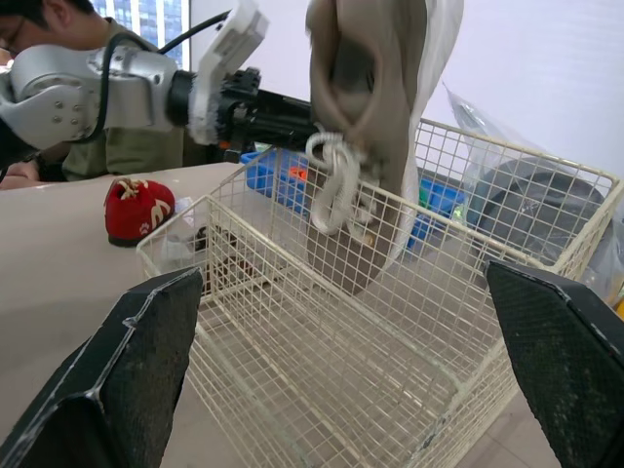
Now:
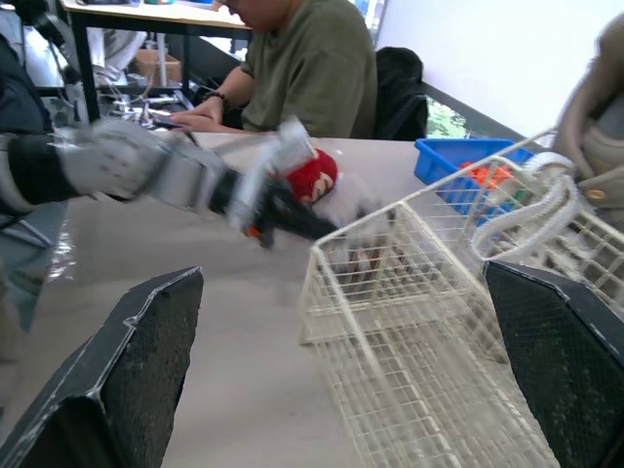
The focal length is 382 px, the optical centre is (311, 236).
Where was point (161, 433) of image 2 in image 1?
on the gripper
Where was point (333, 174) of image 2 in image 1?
[170, 199]
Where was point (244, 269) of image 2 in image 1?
[92, 299]
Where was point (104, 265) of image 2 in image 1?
out of view
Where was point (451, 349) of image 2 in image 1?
[297, 308]
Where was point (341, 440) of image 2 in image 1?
[214, 403]
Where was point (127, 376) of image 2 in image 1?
on the gripper
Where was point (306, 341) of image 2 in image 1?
hidden
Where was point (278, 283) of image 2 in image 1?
hidden
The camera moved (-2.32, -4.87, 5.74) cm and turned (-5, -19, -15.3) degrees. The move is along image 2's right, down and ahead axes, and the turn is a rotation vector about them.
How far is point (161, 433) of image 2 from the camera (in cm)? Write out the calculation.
Match in image 1: it moves with the camera, so can't triangulate
Depth by eye ~ 7.4 cm
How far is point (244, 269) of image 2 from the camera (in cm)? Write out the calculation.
Match in image 1: (92, 299)
Lens distortion: small
Corrected for the turn = (92, 299) rotated by (5, 19, 15.3) degrees = (234, 223)
Disparity in y = 223 - 269 = -46 px
Pixels from centre = 223 - 236 = -13 px
Depth = (focal length * move down - pixels from centre * move ahead) / disparity = (382 * (-4.87) - (-13) * 5.74) / (-46) = (-1860.34 - (-74.62)) / (-46) = -1785.72 / (-46) = 38.8 cm
